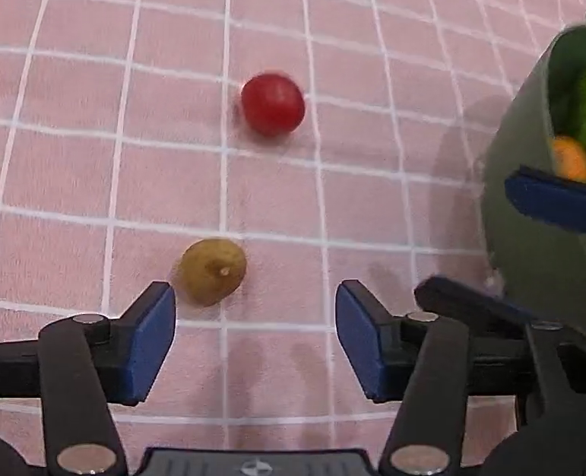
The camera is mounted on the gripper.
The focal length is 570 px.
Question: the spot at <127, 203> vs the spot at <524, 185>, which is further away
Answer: The spot at <127, 203>.

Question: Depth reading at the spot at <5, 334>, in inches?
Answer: About 7.4 inches.

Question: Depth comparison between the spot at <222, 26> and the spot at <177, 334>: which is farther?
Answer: The spot at <222, 26>.

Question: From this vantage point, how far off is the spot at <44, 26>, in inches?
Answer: About 9.1 inches.

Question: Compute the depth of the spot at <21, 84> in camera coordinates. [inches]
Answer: About 8.6 inches.

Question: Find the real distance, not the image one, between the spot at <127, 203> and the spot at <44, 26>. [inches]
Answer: About 3.8 inches.

